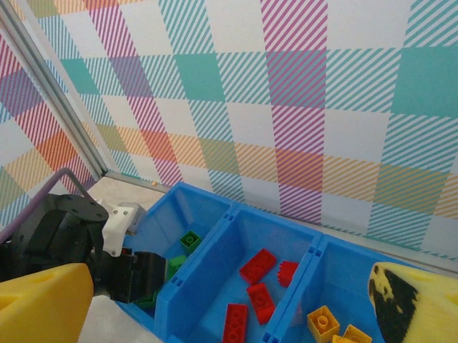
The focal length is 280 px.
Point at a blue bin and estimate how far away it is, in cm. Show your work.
Position in the image: (191, 305)
Opposite edges: (191, 261), (285, 308)
Size in pixels = √((285 - 191)² + (308 - 261)²) = 105 px
True size ≈ 15.1 cm
Depth = focal length × true size / size in pixels = 280 × 15.1 / 105 = 40.3 cm
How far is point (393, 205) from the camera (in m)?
0.48
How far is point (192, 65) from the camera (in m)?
0.49
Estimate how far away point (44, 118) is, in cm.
74.7
